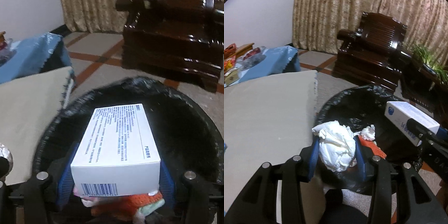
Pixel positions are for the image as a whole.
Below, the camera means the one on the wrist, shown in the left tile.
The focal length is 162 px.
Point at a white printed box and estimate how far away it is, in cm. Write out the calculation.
Position in the image: (118, 150)
Endpoints: (76, 151), (157, 148)
Size in pixels = √((157 - 76)² + (151 - 148)²) = 81 px
Real size ≈ 5.3 cm
Depth = focal length × real size / size in pixels = 162 × 5.3 / 81 = 10.6 cm
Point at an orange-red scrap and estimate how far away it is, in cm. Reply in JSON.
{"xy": [129, 206], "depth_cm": 27.7}
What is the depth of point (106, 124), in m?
0.135
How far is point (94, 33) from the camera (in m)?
2.229
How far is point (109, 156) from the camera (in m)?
0.096
